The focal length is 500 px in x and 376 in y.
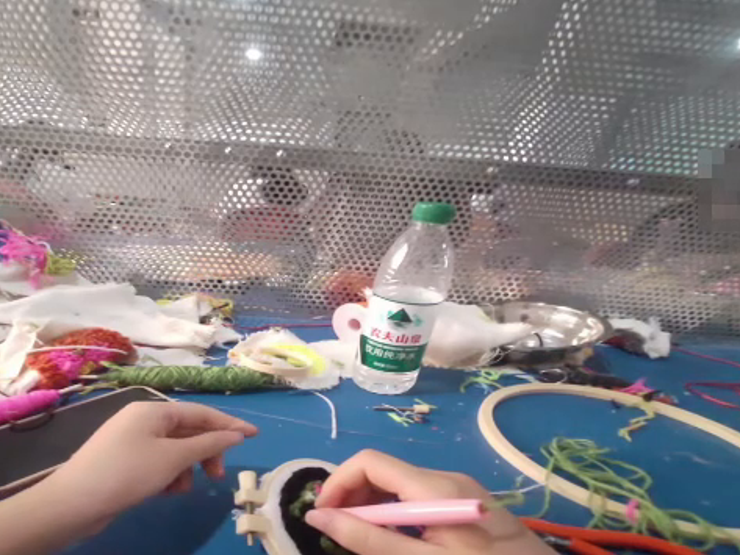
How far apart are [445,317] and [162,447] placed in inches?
15.95

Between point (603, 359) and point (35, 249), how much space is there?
2.314 feet

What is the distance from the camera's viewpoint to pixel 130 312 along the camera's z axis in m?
0.516

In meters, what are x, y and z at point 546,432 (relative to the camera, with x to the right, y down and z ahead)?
(0.150, 0.176, 0.434)

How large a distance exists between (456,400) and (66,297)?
0.426 meters

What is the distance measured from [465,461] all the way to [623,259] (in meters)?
1.225

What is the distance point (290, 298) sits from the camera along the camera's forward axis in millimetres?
732

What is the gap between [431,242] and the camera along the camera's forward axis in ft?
1.439

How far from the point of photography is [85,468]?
0.192 meters

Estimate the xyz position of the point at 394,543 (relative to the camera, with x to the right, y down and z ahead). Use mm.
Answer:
(12, 149, 193)

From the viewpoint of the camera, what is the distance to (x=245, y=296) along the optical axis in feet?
2.415

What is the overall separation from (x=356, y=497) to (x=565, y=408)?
32.5 cm

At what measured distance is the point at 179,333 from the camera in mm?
490

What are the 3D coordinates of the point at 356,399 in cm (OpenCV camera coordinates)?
(-1.1, 14.8, 44.4)

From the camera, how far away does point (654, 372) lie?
649mm

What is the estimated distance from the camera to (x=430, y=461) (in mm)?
360

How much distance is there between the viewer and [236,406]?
1.291ft
